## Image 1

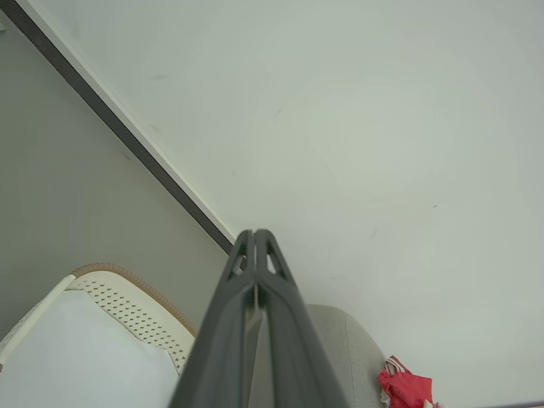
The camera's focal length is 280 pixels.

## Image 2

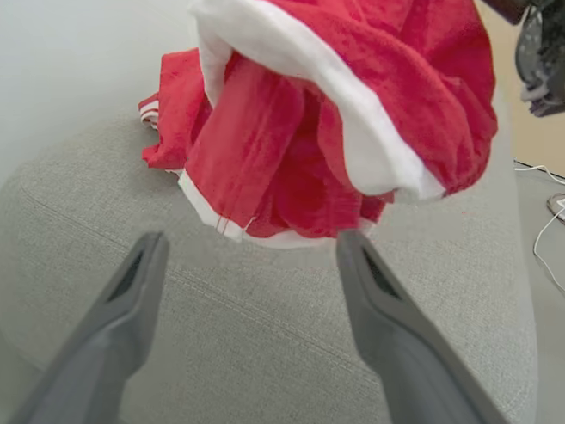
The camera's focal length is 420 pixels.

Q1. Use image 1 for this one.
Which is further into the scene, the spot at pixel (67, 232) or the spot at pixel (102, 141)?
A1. the spot at pixel (102, 141)

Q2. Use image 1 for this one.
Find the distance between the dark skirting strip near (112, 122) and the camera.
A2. approx. 25.9 inches

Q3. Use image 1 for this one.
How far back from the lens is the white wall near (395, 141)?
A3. approx. 25.4 inches

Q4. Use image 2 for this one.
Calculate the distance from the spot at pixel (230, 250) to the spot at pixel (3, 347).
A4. approx. 18.3 inches

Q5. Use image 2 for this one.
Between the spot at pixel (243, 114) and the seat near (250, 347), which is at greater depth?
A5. the seat near (250, 347)

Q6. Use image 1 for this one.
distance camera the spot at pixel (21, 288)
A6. approx. 15.2 inches

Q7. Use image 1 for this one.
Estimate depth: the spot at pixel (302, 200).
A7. approx. 29.8 inches

